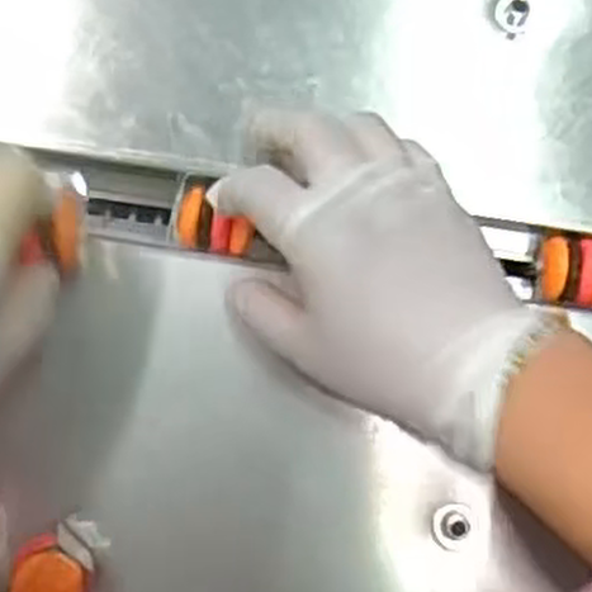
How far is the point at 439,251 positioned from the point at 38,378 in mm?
185

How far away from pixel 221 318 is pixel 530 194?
0.488 feet

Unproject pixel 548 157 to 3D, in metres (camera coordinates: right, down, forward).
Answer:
(0.113, -0.062, 0.454)

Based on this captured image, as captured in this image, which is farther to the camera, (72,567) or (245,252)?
(245,252)

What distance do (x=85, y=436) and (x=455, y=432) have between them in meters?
0.171

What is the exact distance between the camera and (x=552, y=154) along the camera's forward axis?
454mm

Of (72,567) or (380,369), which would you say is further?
(72,567)

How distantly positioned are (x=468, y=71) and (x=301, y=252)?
14.4 cm

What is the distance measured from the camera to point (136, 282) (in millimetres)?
439

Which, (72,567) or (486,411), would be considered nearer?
(486,411)

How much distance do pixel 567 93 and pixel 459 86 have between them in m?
0.048

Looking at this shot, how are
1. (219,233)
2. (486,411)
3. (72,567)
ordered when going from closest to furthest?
(486,411) < (72,567) < (219,233)

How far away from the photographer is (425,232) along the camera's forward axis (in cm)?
36.7

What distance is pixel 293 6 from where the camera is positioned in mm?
456

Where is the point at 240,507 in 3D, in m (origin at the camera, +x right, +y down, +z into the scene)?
(-0.024, 0.093, 0.451)

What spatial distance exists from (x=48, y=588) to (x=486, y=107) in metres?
0.275

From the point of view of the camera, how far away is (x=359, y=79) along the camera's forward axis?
1.495ft

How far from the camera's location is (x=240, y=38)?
45.4 centimetres

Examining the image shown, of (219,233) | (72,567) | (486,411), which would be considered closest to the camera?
(486,411)

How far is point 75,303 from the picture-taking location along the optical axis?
1.442 ft

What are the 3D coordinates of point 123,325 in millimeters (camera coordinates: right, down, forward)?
(-74, 12, 439)

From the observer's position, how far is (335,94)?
0.455 m

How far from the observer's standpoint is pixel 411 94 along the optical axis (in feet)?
1.496
